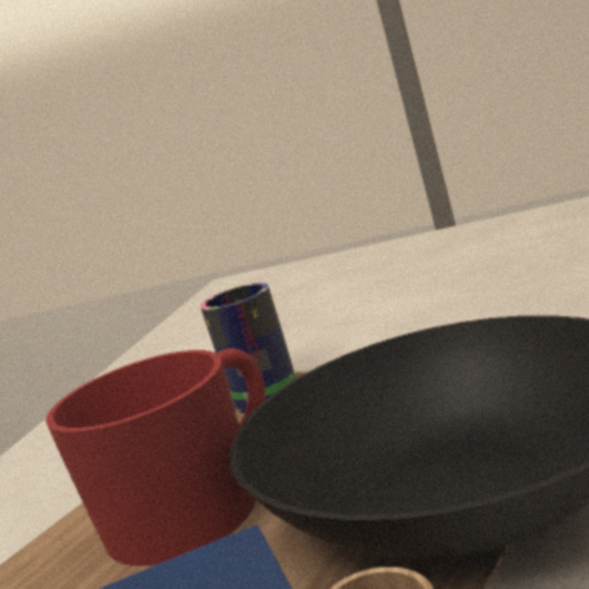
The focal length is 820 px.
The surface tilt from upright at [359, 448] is 56°.
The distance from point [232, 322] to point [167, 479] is 0.156 m.
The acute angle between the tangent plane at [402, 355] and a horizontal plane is 62°.
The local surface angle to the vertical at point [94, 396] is 2°.
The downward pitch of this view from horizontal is 14°.
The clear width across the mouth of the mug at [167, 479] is 0.083 m.
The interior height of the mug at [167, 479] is 0.070 m.
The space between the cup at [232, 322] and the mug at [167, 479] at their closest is 0.048 m.
